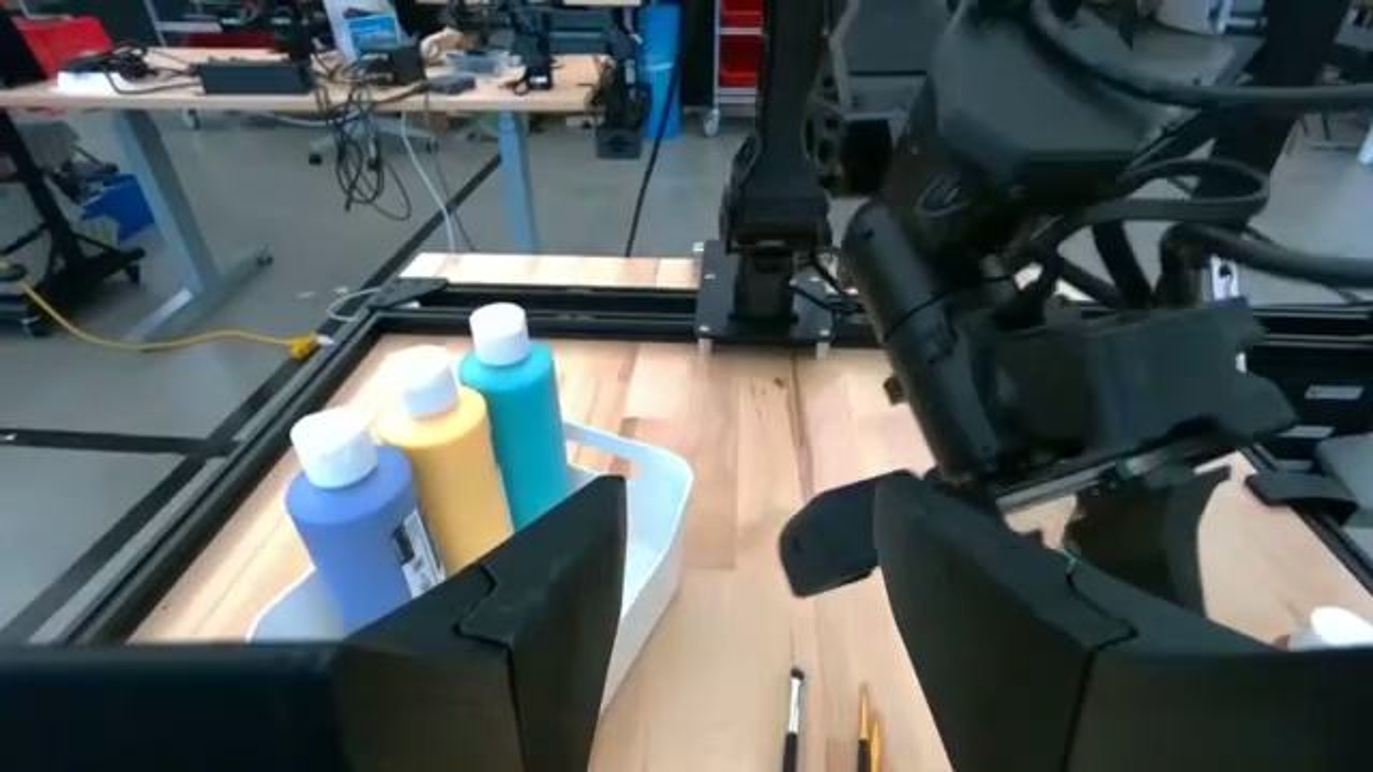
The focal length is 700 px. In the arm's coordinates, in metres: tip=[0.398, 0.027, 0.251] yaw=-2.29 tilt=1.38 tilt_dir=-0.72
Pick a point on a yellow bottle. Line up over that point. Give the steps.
Yellow bottle: pixel (436, 425)
Where the gripper would land: below the image
Error right in the image: about -0.122 m
Error up in the image: about 0.170 m
Image right, in the arm's axes = (cos(yaw), sin(yaw)) = (cos(-2.29), sin(-2.29)) = (-0.659, -0.752)
Image up, in the arm's axes = (-sin(yaw), cos(yaw)) = (0.752, -0.659)
Move = error right * image right + error up * image up = -0.122 * (-0.659, -0.752) + 0.170 * (0.752, -0.659) = (0.208, -0.020) m
Goal = tip + move = (0.398, 0.027) + (0.208, -0.020) = (0.606, 0.007) m
Length of the move = sqrt(0.208^2 + (-0.020)^2) = 0.209 m
Lined up to begin with (within 0.02 m)? 0.209 >= 0.02, so no
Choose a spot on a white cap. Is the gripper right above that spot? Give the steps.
White cap: pixel (331, 438)
Where the gripper would land: below the image
Error right in the image: about -0.150 m
Error up in the image: about 0.138 m
Image right, in the arm's axes = (cos(yaw), sin(yaw)) = (cos(-2.29), sin(-2.29)) = (-0.659, -0.752)
Image up, in the arm's axes = (-sin(yaw), cos(yaw)) = (0.752, -0.659)
Move = error right * image right + error up * image up = -0.150 * (-0.659, -0.752) + 0.138 * (0.752, -0.659) = (0.203, 0.022) m
Goal = tip + move = (0.398, 0.027) + (0.203, 0.022) = (0.601, 0.049) m
Length of the move = sqrt(0.203^2 + 0.022^2) = 0.204 m
Lined up (within 0.02 m)? 0.204 >= 0.02, so no
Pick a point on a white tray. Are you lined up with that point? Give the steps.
White tray: pixel (297, 618)
Where the gripper would land: below the image
Error right in the image: about -0.190 m
Error up in the image: about 0.132 m
Image right, in the arm's axes = (cos(yaw), sin(yaw)) = (cos(-2.29), sin(-2.29)) = (-0.659, -0.752)
Image up, in the arm's axes = (-sin(yaw), cos(yaw)) = (0.752, -0.659)
Move = error right * image right + error up * image up = -0.190 * (-0.659, -0.752) + 0.132 * (0.752, -0.659) = (0.224, 0.056) m
Goal = tip + move = (0.398, 0.027) + (0.224, 0.056) = (0.622, 0.083) m
Length of the move = sqrt(0.224^2 + 0.056^2) = 0.231 m
Lined up (within 0.02 m)? 0.231 >= 0.02, so no
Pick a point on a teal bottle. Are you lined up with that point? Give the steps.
Teal bottle: pixel (507, 372)
Where the gripper would land: below the image
Error right in the image: about -0.102 m
Error up in the image: about 0.220 m
Image right, in the arm's axes = (cos(yaw), sin(yaw)) = (cos(-2.29), sin(-2.29)) = (-0.659, -0.752)
Image up, in the arm's axes = (-sin(yaw), cos(yaw)) = (0.752, -0.659)
Move = error right * image right + error up * image up = -0.102 * (-0.659, -0.752) + 0.220 * (0.752, -0.659) = (0.233, -0.068) m
Goal = tip + move = (0.398, 0.027) + (0.233, -0.068) = (0.631, -0.041) m
Length of the move = sqrt(0.233^2 + (-0.068)^2) = 0.243 m
Lined up (within 0.02 m)? 0.243 >= 0.02, so no
